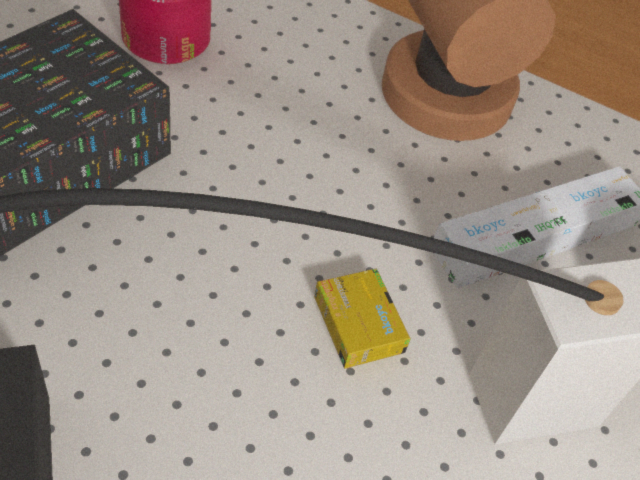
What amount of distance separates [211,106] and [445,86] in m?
0.225

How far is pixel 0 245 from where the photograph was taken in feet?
2.201

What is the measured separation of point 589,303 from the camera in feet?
1.776

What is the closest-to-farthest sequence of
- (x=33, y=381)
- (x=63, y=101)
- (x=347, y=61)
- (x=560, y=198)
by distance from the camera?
(x=33, y=381)
(x=63, y=101)
(x=560, y=198)
(x=347, y=61)

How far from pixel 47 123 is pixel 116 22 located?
0.249 metres

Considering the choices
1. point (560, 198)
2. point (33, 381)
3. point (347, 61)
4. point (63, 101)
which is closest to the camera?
point (33, 381)

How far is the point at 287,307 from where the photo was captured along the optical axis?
2.245 ft

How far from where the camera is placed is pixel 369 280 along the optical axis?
26.88 inches

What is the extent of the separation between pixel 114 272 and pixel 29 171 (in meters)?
0.104

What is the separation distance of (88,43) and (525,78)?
0.451 meters

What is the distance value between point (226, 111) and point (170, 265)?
19.0cm

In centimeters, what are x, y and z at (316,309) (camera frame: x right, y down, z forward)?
(-0.3, 5.6, 68.7)

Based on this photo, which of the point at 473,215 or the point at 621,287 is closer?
the point at 621,287

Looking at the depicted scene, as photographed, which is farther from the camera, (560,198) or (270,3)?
(270,3)

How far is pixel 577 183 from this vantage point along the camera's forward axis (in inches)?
29.98

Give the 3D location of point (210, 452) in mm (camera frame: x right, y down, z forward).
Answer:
(-78, 151, 601)

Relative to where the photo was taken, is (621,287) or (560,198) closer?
(621,287)

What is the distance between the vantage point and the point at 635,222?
2.562 feet

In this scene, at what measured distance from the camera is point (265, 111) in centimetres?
82.1

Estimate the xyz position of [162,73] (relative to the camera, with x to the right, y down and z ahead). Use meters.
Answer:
(-0.155, -0.164, 0.836)

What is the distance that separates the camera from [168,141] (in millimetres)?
755

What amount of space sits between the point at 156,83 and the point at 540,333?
374 millimetres

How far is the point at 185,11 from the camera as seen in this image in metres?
0.795
